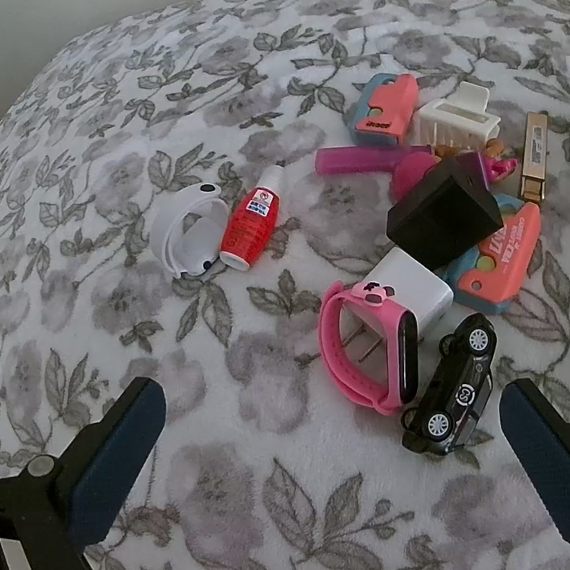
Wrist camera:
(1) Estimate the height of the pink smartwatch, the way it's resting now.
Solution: 1.8 inches
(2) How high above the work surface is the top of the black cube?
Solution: 2.4 inches
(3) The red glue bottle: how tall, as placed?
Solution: 0.8 inches
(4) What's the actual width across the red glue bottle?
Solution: 1.1 inches
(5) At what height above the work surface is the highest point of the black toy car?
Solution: 1.3 inches
